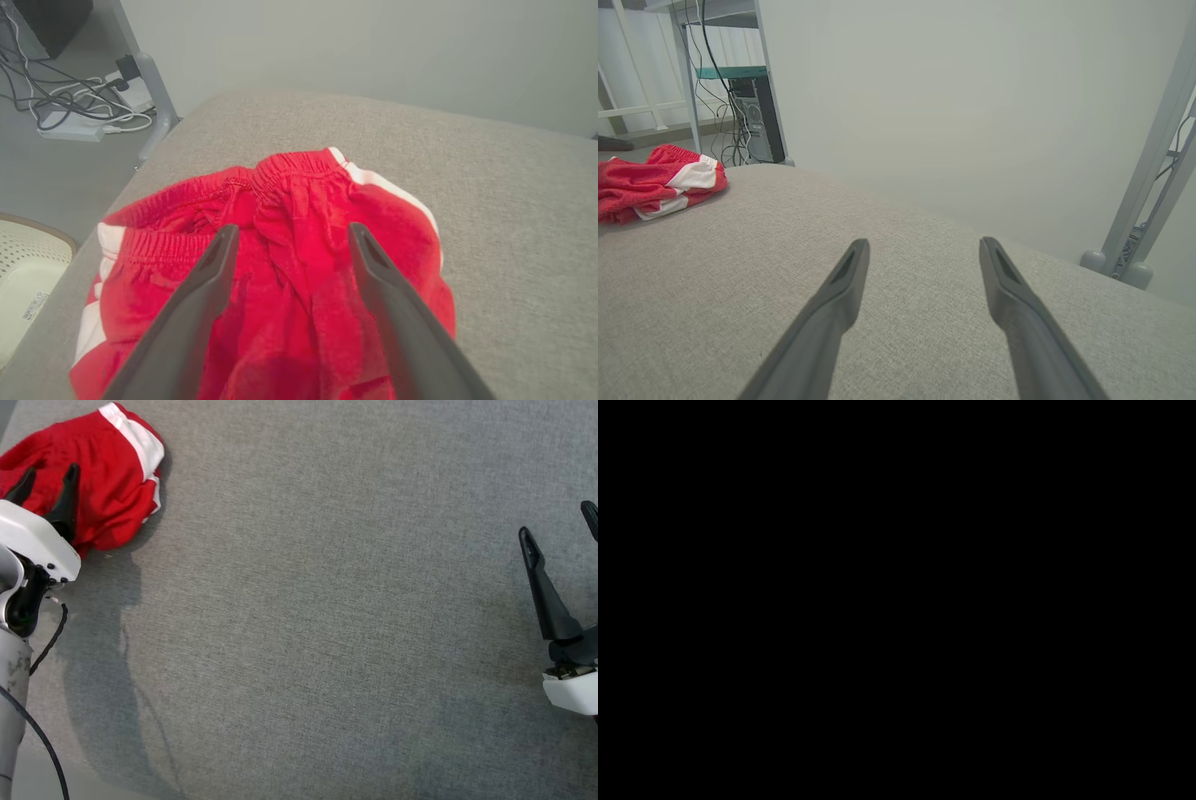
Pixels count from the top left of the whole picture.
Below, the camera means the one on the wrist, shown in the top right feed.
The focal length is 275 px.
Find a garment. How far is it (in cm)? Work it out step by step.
Position in the image: (639, 183)
Opposite edges: (637, 163), (652, 219)
Apparent size = sqrt((652 - 637)**2 + (219 - 163)**2) = 58 px
Actual size ~ 6.3 cm
Depth = focal length * actual size / apparent size = 275 * 6.3 / 58 = 29.9 cm
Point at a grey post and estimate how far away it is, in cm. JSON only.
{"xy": [1165, 144], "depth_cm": 39.9}
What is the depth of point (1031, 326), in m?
0.069
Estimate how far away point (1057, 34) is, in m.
0.424
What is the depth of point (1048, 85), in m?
0.455
